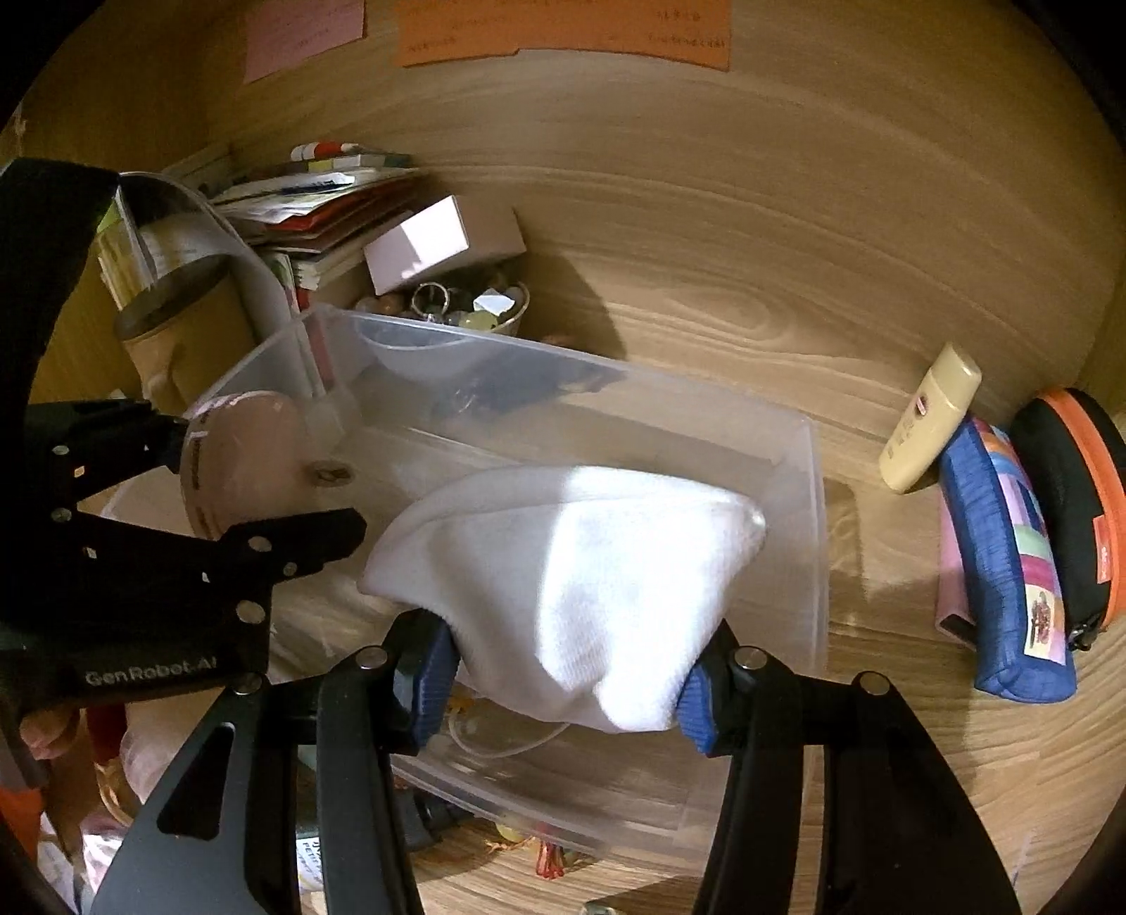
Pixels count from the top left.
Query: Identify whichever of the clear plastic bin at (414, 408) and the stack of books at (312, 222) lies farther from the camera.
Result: The clear plastic bin, by depth.
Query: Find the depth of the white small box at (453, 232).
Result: Looks like 195 mm.
